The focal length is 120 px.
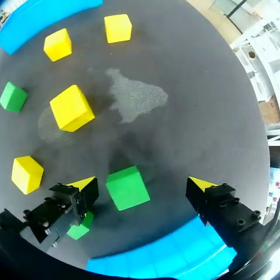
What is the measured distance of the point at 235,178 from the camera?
0.450ft

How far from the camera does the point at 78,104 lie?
90 millimetres

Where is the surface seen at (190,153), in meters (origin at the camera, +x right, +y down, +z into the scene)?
(0.056, 0.016, 0.129)

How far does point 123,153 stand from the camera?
122 millimetres

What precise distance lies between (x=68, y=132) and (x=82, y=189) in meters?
0.07

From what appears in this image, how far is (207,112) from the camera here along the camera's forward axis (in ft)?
0.43

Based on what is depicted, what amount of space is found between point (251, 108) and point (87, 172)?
0.26 metres

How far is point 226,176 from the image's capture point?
0.443ft

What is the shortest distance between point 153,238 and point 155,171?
0.10 m

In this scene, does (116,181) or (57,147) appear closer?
(116,181)

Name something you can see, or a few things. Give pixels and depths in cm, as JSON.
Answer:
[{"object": "green cube", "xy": [126, 188], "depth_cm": 9.2}]

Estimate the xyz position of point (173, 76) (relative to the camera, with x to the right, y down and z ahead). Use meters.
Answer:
(0.038, -0.075, 0.128)

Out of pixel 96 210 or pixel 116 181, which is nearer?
pixel 116 181

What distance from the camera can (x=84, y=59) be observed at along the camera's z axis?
118mm

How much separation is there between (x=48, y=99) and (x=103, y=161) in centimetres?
10.3

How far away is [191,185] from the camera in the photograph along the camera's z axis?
0.332ft

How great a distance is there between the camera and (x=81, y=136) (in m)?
0.12
